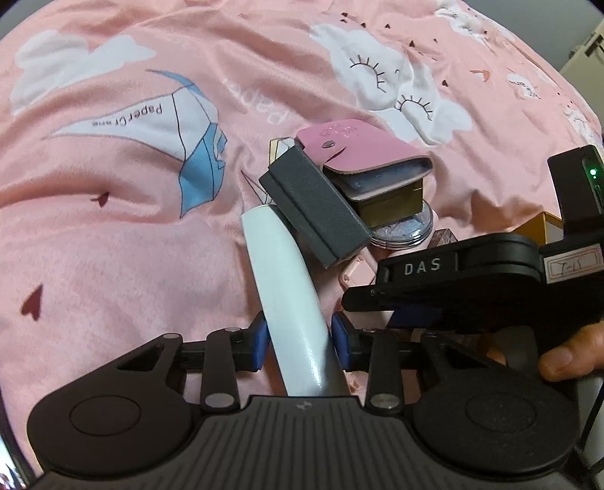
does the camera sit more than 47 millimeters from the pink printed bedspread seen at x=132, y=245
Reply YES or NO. YES.
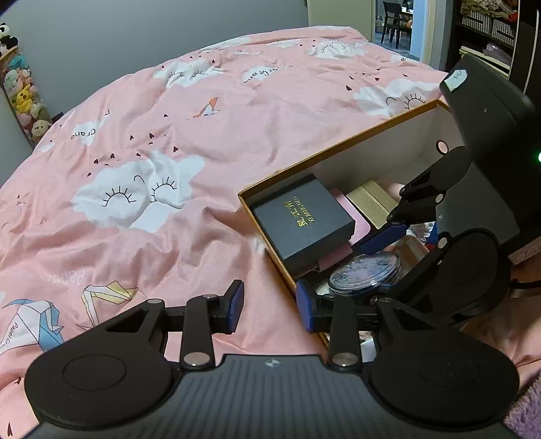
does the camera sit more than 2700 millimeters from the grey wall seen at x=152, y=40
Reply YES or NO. NO.
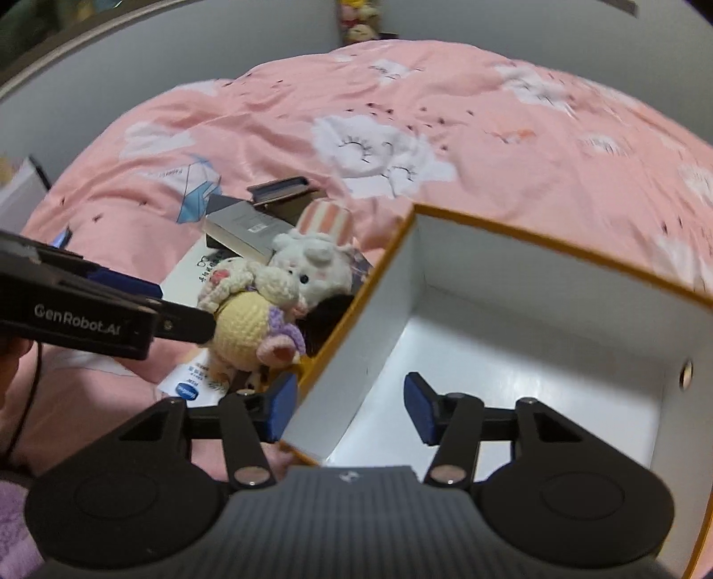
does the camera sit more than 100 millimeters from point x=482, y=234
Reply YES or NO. YES.
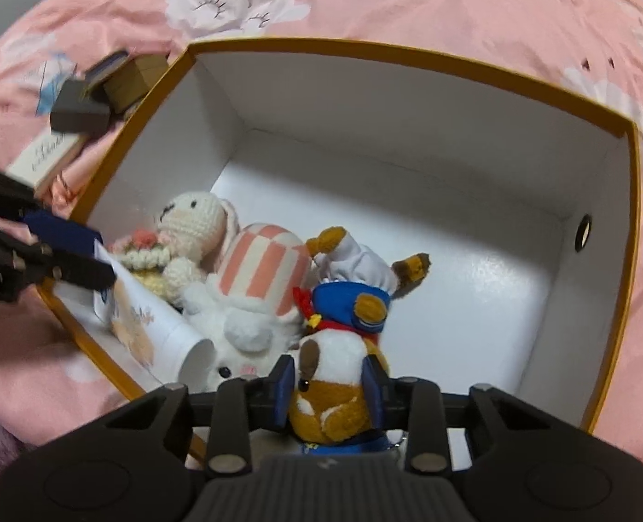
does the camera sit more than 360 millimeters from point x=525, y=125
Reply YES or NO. NO.
